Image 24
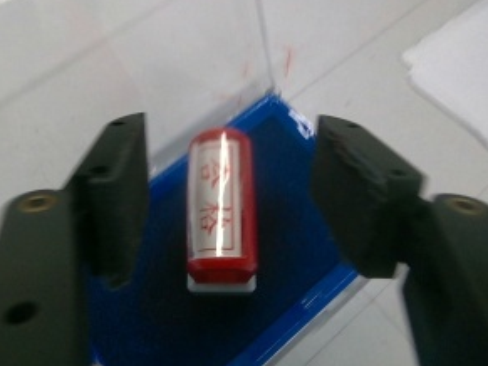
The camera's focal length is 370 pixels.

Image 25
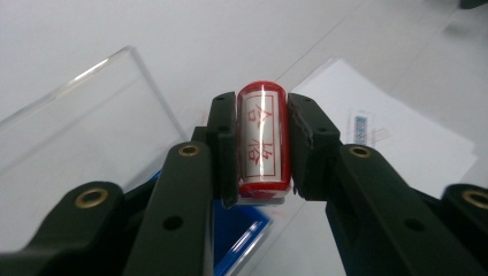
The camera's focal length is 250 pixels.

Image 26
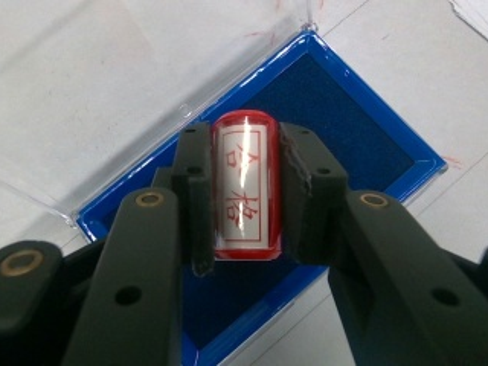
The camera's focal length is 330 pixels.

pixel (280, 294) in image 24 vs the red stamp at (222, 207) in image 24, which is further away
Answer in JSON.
{"result": "pixel (280, 294) in image 24"}
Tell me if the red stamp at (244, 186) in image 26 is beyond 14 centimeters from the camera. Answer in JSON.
{"result": false}
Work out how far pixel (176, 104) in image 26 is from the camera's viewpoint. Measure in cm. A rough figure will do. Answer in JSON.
{"result_cm": 16}
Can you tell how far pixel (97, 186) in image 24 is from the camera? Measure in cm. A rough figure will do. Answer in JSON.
{"result_cm": 7}
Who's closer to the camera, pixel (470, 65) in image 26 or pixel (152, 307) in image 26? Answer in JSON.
{"result": "pixel (152, 307) in image 26"}
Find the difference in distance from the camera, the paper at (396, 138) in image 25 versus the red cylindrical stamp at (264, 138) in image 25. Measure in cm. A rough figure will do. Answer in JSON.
{"result_cm": 12}
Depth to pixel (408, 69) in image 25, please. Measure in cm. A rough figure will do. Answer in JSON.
{"result_cm": 27}
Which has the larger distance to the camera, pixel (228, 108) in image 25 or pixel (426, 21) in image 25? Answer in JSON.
{"result": "pixel (426, 21) in image 25"}
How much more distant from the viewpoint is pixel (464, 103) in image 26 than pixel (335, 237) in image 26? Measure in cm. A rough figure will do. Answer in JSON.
{"result_cm": 7}
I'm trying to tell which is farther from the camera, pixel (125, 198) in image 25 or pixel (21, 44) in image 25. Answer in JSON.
{"result": "pixel (21, 44) in image 25"}
